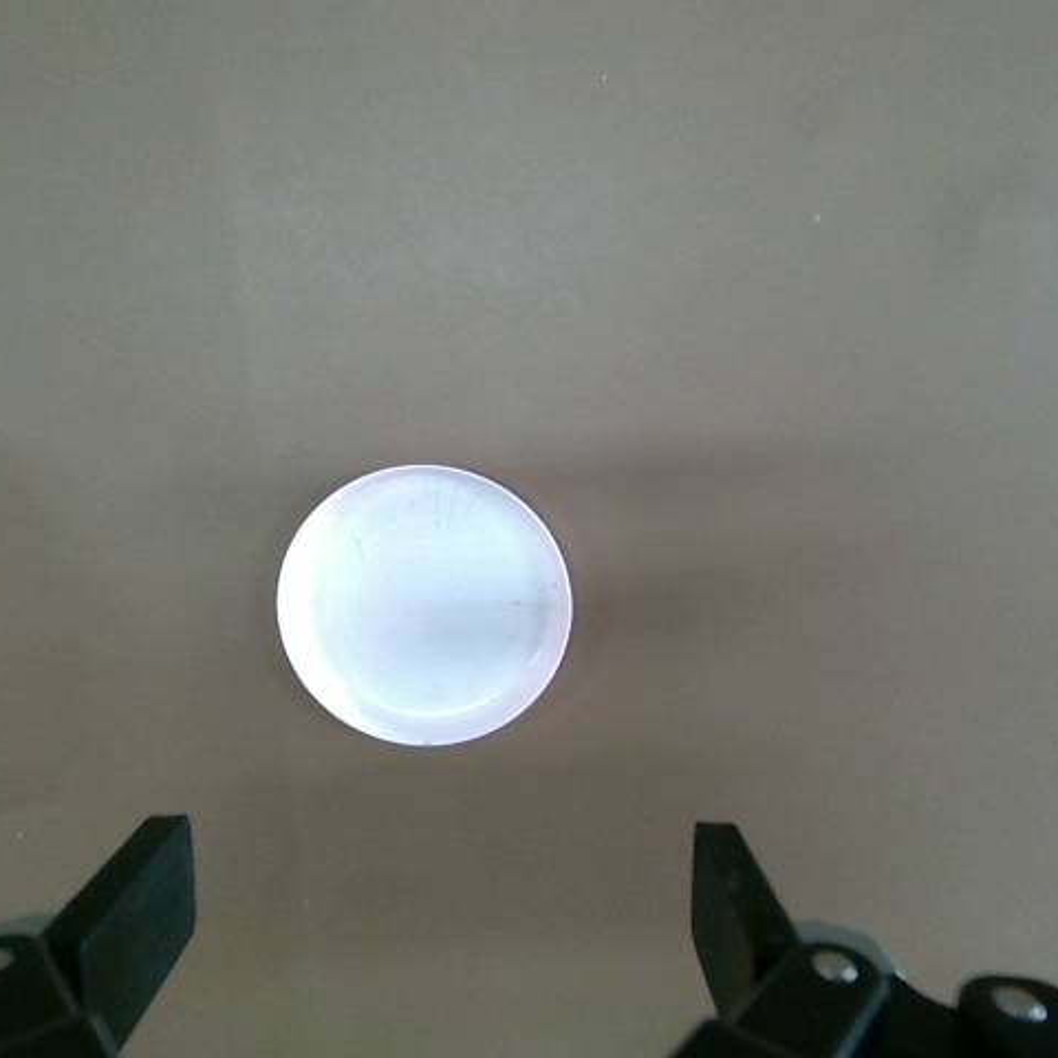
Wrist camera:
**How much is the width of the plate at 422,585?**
0.185 m

